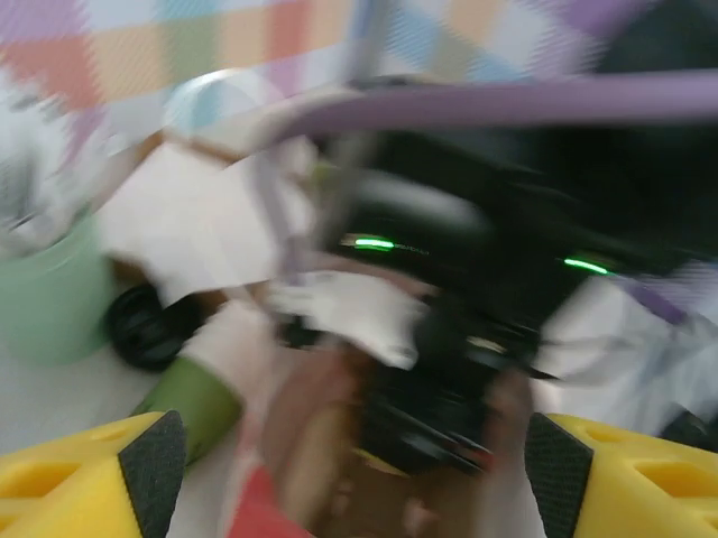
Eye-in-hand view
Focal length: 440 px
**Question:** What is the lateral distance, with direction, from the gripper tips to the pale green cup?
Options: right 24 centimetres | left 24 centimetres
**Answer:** left 24 centimetres

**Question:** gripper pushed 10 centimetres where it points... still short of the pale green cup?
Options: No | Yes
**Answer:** Yes

